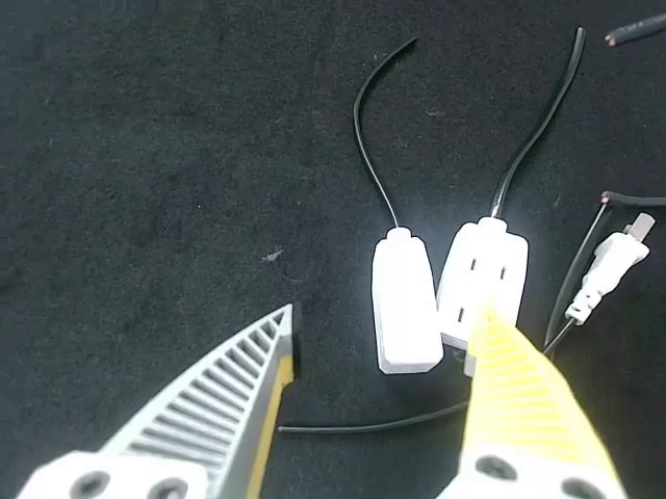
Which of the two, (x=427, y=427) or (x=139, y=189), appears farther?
(x=139, y=189)

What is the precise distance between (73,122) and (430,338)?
186 mm

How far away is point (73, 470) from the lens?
7.1 cm

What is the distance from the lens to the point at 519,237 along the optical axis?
203 mm

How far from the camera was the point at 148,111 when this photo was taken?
8.77 inches

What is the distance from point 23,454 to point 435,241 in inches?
7.04

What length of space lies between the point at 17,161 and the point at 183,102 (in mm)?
78

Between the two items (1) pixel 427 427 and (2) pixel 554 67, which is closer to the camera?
(1) pixel 427 427

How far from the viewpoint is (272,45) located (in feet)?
0.778

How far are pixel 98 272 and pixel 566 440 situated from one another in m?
0.178

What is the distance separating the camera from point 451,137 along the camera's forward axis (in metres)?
0.220

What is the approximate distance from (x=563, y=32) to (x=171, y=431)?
0.853 ft

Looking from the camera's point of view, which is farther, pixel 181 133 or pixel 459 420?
pixel 181 133

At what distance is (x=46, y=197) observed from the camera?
0.208 metres

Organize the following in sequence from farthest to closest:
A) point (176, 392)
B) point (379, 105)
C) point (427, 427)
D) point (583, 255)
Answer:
point (379, 105) → point (583, 255) → point (427, 427) → point (176, 392)

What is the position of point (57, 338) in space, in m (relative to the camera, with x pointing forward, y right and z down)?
(0.188, -0.105, 0.037)

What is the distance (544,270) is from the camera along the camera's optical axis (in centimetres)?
19.9

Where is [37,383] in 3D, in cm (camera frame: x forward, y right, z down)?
(18.2, -10.9, 5.3)

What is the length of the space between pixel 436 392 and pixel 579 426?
0.327ft

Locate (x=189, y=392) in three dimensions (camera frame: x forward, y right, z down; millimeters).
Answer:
(94, -26, 29)

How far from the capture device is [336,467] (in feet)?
0.567

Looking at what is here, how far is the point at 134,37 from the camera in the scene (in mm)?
238

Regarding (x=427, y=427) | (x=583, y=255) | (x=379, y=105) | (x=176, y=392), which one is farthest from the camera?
(x=379, y=105)
